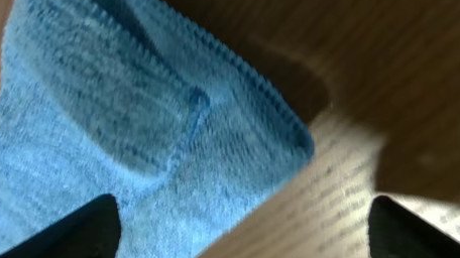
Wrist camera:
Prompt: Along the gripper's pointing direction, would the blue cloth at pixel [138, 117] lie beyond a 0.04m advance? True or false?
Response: False.

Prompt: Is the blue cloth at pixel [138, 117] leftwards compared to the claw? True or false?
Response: True.

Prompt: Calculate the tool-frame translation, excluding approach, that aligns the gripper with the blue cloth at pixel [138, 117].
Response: Left by 0.032m, up by 0.024m.

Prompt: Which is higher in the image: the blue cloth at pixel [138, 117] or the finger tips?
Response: The blue cloth at pixel [138, 117].

